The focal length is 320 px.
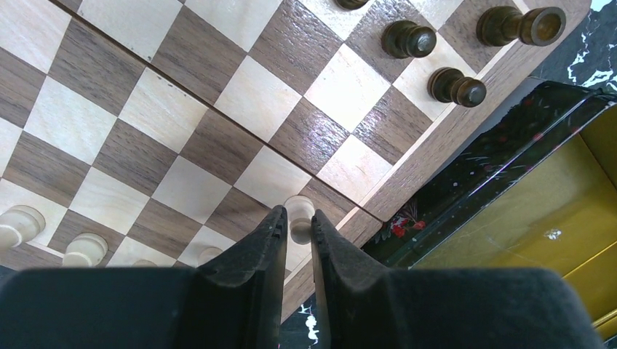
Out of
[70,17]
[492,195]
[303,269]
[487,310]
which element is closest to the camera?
[487,310]

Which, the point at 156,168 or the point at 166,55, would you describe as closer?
the point at 166,55

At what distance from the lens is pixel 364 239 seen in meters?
0.186

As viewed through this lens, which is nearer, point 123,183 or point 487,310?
point 487,310

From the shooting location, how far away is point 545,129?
0.146 m

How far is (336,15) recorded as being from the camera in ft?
0.434

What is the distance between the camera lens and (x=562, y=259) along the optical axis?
0.245 m

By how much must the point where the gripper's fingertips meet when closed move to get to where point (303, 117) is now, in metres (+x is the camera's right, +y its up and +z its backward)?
(0.002, 0.046, -0.001)

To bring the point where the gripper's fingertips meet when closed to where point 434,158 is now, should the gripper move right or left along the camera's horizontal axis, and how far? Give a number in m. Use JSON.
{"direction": "right", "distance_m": 0.072}

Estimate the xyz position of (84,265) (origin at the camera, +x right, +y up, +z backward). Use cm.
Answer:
(-11.5, -4.6, -16.4)

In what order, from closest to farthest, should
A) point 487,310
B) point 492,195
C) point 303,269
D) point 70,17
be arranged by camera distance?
point 487,310 < point 70,17 < point 492,195 < point 303,269

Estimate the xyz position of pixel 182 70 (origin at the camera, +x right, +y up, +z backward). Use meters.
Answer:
(-0.052, 0.046, -0.135)

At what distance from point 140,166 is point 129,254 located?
5.7 centimetres

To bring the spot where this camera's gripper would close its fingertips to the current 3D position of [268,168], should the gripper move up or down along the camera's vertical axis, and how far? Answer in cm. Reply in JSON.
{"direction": "up", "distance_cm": 2.2}

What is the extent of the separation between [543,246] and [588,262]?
45 millimetres

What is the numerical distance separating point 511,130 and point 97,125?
0.202m

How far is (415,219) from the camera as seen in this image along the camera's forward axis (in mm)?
176

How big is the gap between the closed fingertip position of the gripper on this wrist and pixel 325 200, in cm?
2.7

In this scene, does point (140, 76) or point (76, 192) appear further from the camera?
point (76, 192)

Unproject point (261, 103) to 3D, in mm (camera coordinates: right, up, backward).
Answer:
(-19, 34, -145)

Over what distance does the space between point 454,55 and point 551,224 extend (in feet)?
0.549

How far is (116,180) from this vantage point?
6.11 inches

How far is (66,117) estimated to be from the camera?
0.457 ft

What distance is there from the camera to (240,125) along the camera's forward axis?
149mm

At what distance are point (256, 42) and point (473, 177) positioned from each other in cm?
12.6

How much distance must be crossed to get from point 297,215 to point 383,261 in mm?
59

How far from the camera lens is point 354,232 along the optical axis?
18.4cm
